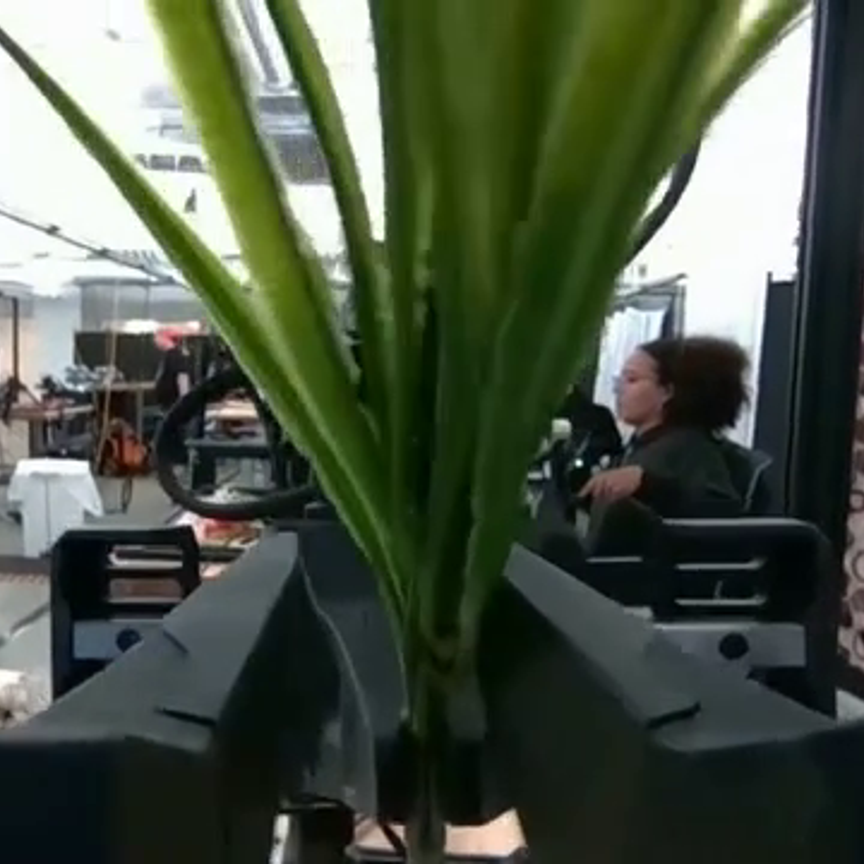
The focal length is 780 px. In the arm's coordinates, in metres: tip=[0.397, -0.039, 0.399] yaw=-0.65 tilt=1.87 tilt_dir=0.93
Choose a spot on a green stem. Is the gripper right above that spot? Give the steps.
Green stem: pixel (438, 361)
Where the gripper would land: (388, 738)
Offset right in the image ≈ 0.002 m
Offset up in the image ≈ -0.022 m (as if seen from straight overhead; perspective puts the point's pixel above the landing spot)
Image right, in the arm's axes = (cos(yaw), sin(yaw)) = (cos(-0.65), sin(-0.65)) = (0.796, -0.605)
Image up, in the arm's axes = (-sin(yaw), cos(yaw)) = (0.605, 0.796)
Move = offset right × image right + offset up × image up = 0.002 × (0.796, -0.605) + (-0.022) × (0.605, 0.796) = (-0.012, -0.019) m
Target = tip + move = (0.397, -0.039) + (-0.012, -0.019) = (0.385, -0.058) m
Distance to move = √((-0.012)² + (-0.019)²) = 0.022 m
Lined up (within 0.02 m)? 0.022 ≥ 0.02, so no
